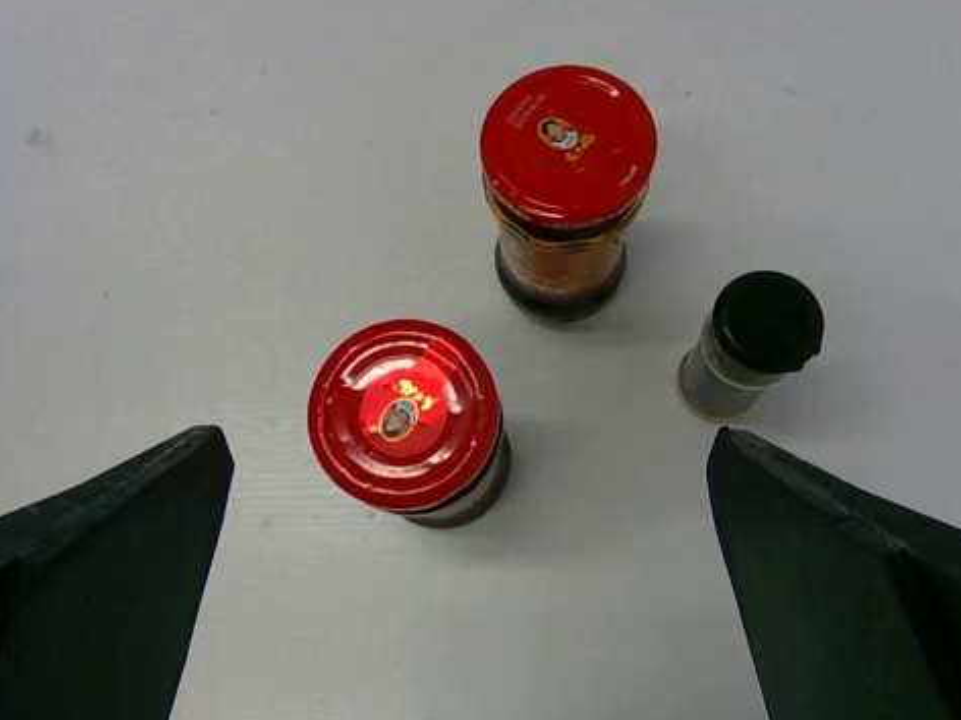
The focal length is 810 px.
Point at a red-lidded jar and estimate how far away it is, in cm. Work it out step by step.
Location: (404, 407)
Edges: (373, 506), (457, 337)
Apparent size = sqrt((457 - 373)^2 + (506 - 337)^2) = 189 px
Physical size ≈ 6.3 cm
Depth = focal length * physical size / apparent size = 810 * 6.3 / 189 = 27.0 cm
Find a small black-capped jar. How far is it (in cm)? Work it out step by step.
Location: (762, 334)
Edges: (713, 311), (780, 379)
Apparent size = sqrt((780 - 713)^2 + (379 - 311)^2) = 95 px
Physical size ≈ 3.5 cm
Depth = focal length * physical size / apparent size = 810 * 3.5 / 95 = 29.8 cm
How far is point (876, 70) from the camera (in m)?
0.439
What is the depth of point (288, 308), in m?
0.427
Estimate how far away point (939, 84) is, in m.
0.434
